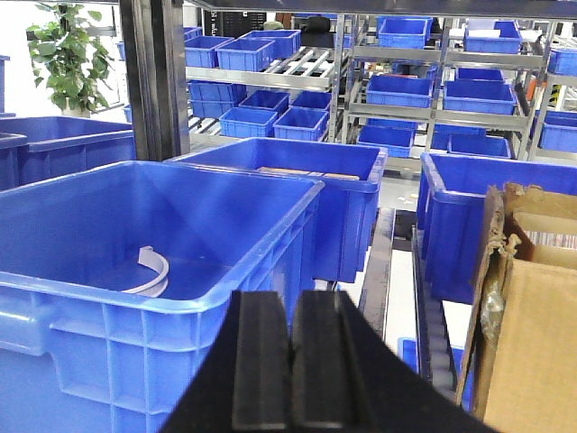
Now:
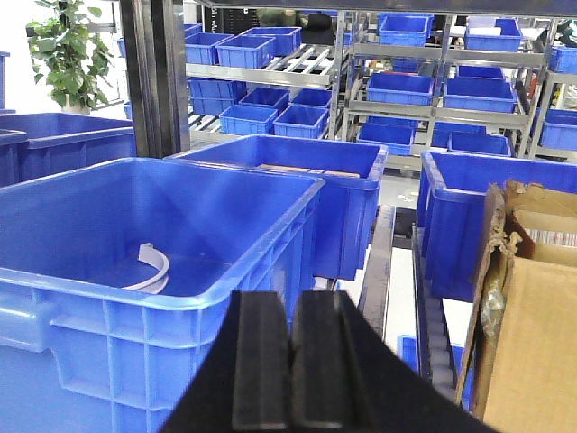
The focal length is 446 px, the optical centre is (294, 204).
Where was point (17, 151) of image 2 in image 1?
[17, 154]
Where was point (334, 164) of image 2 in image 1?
[334, 167]
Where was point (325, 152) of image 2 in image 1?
[325, 155]
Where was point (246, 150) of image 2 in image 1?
[246, 152]
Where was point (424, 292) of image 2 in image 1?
[424, 294]
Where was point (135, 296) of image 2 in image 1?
[135, 299]
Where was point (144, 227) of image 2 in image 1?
[144, 230]
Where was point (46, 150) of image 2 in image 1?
[46, 153]
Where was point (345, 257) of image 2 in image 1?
[345, 259]
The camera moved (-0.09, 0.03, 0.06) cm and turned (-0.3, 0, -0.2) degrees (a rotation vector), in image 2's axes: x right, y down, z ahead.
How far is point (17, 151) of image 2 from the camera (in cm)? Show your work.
Match in image 1: (17, 154)
Lens distortion: small
With the camera's turn undone = (17, 154) rotated by (0.3, 0, 0.2) degrees = (17, 151)
Shift in x = 17 − 17 = 0 px, too small to triangulate
Depth ≈ 72.7 cm
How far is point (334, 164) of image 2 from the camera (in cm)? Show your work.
Match in image 1: (334, 167)
Lens distortion: small
With the camera's turn undone = (334, 167) rotated by (0.3, 0, 0.2) degrees = (334, 165)
Shift in y = 165 − 164 = 1 px, too small to triangulate
Depth ≈ 102.5 cm
